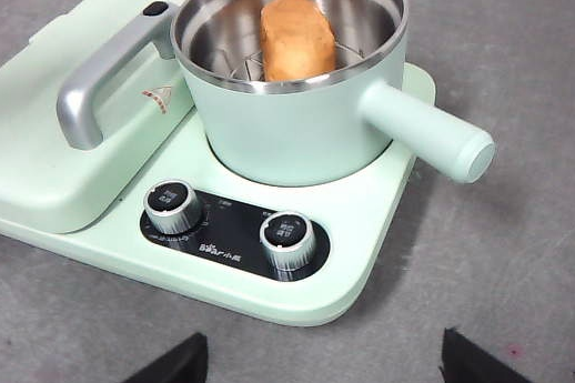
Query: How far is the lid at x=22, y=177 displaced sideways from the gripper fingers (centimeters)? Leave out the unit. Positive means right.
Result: -20.0
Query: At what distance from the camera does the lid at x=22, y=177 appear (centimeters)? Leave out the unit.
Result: 33.5
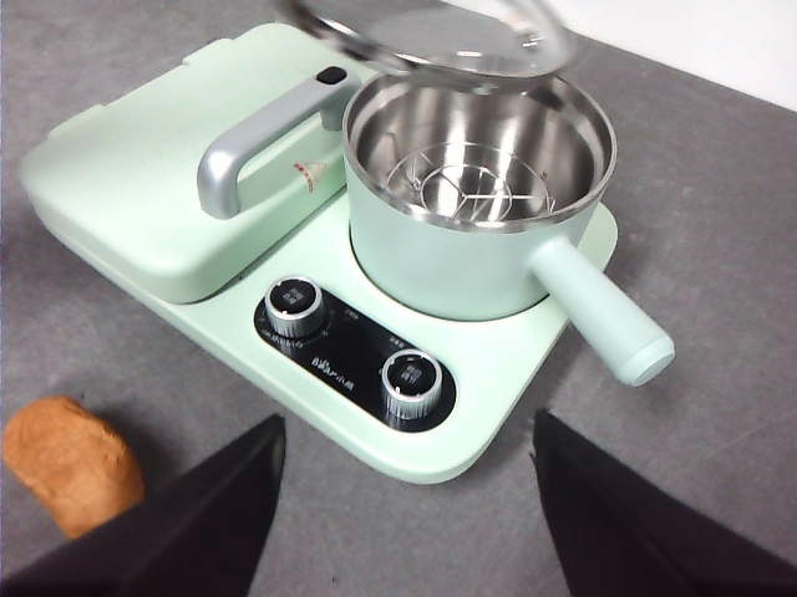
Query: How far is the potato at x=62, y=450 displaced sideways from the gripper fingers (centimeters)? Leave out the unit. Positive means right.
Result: -18.4
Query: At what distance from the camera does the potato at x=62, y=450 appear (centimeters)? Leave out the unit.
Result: 29.9
